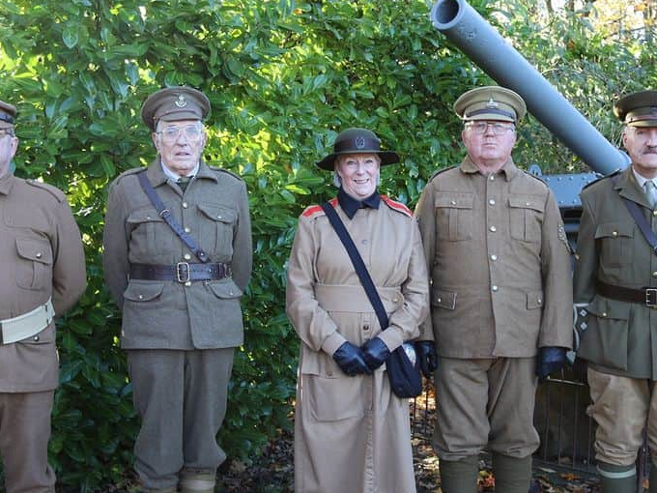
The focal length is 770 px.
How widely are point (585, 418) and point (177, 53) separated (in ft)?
10.9

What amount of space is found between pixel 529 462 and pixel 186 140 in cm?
213

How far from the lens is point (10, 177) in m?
3.14

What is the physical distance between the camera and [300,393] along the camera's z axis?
3.39 meters

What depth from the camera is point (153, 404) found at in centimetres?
323

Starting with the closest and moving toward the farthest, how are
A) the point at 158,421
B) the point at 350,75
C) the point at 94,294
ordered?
the point at 158,421, the point at 94,294, the point at 350,75

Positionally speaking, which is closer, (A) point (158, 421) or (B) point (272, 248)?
(A) point (158, 421)

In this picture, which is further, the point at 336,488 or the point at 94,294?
the point at 94,294

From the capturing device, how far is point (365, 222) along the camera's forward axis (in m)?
3.40

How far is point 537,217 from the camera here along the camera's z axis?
3.54 metres

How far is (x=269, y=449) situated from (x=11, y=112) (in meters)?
3.22

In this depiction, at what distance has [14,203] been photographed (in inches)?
122

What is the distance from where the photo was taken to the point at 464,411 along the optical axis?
11.5 feet

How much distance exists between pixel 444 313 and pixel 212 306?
107 centimetres

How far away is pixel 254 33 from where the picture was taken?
4.19m

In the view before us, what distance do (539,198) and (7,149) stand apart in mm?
2292

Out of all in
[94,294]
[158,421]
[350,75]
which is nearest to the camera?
[158,421]

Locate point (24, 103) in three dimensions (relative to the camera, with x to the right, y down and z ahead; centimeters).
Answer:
(-141, -66, 364)

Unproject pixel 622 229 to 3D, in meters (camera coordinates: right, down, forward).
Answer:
(1.32, -0.08, 3.43)

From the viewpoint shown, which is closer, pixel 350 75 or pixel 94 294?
pixel 94 294

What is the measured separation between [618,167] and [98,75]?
3288 mm

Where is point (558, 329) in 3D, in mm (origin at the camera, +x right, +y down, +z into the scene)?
(1041, 373, 3450)

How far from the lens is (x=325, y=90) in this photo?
206 inches
